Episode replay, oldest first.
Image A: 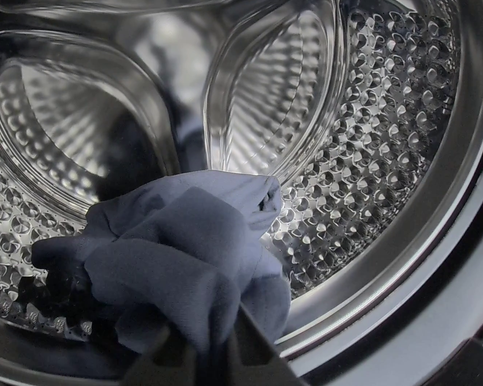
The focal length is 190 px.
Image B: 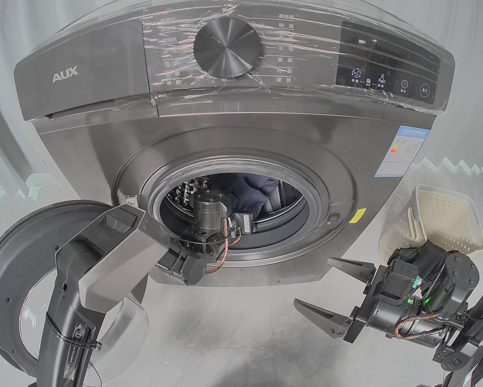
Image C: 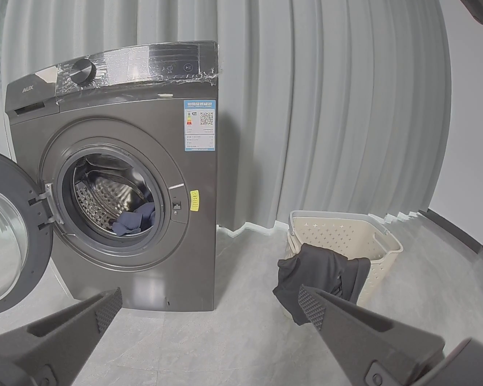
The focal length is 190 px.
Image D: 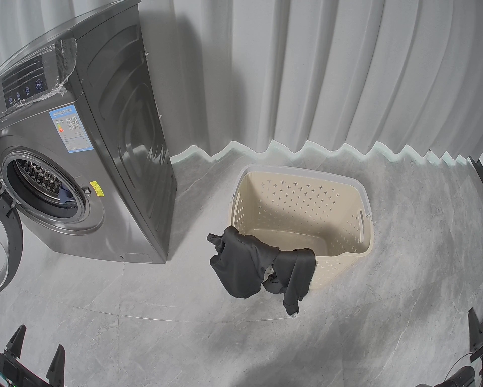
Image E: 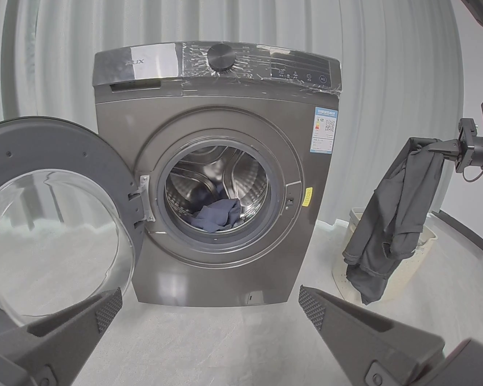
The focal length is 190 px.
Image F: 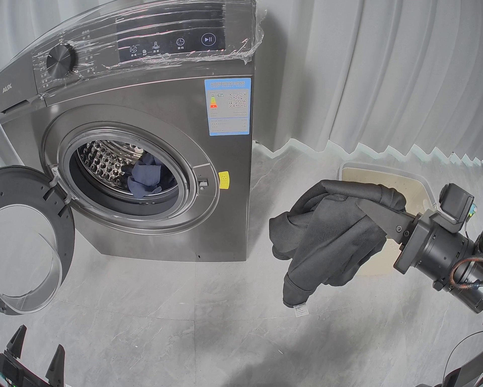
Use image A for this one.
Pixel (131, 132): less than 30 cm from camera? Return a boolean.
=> true
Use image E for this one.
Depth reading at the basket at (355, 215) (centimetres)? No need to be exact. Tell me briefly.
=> The basket at (355, 215) sits 72 cm from the camera.
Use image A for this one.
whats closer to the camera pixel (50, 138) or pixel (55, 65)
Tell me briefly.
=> Weighing pixel (50, 138) against pixel (55, 65) for camera distance, the nearer is pixel (55, 65).
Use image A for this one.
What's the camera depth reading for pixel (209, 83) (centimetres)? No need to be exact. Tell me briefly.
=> Relative to the camera, pixel (209, 83) sits at a depth of 18 cm.
